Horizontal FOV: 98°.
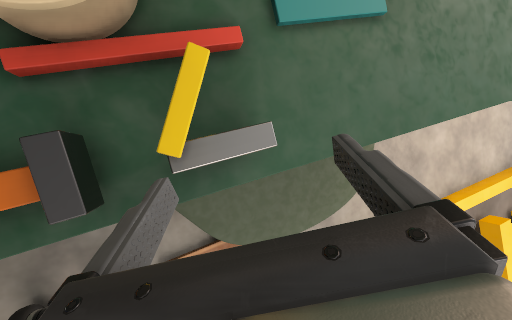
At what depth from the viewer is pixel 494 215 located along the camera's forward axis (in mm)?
1933

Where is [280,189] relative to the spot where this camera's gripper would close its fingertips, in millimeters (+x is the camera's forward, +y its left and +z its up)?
(1079, -138, -155)

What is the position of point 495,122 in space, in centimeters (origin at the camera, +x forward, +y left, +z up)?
(195.8, -208.6, 32.7)

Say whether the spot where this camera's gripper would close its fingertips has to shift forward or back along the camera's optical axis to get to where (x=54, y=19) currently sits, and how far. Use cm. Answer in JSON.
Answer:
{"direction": "forward", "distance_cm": 5.9}

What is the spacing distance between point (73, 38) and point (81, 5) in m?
0.062

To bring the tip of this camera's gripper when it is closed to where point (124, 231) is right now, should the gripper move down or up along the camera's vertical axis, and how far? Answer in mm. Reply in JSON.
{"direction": "down", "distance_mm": 28}

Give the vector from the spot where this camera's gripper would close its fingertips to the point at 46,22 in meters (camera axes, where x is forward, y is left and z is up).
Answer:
(0.061, 0.196, 0.137)

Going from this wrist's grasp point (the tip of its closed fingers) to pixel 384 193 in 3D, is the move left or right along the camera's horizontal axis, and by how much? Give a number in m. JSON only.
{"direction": "right", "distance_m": 0.054}

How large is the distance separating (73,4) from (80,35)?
6.4 centimetres

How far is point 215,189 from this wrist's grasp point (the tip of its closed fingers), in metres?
0.175

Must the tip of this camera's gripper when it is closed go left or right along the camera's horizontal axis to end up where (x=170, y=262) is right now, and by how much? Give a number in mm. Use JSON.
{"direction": "left", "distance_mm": 22}

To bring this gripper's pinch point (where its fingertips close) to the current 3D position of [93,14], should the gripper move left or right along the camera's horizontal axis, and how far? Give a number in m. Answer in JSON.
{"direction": "left", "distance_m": 0.159}

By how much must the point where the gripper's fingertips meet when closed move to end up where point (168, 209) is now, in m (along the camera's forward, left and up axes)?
(-0.011, 0.052, -0.025)

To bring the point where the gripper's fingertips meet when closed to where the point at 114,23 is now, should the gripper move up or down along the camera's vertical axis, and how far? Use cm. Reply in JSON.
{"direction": "up", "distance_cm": 16.4}

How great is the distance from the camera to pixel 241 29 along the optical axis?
12.73 inches

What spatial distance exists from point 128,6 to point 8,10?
0.106m

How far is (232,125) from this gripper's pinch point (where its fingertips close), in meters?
0.180

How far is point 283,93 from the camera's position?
344 millimetres

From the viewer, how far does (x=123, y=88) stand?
0.279 metres

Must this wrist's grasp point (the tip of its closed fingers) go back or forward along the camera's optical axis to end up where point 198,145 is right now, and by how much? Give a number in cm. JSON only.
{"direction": "forward", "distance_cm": 8.2}
